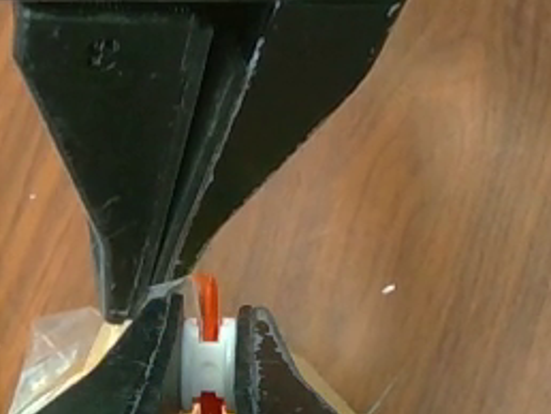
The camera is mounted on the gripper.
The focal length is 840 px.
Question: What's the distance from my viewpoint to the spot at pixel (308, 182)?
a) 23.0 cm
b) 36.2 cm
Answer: b) 36.2 cm

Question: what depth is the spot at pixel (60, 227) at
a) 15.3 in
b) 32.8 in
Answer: a) 15.3 in

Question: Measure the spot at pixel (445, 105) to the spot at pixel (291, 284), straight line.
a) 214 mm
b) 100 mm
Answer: b) 100 mm

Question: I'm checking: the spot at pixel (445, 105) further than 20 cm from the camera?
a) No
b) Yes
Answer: b) Yes

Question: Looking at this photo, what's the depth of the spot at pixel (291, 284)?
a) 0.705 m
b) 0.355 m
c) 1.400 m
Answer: b) 0.355 m

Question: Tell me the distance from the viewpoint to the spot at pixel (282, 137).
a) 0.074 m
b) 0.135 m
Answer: b) 0.135 m

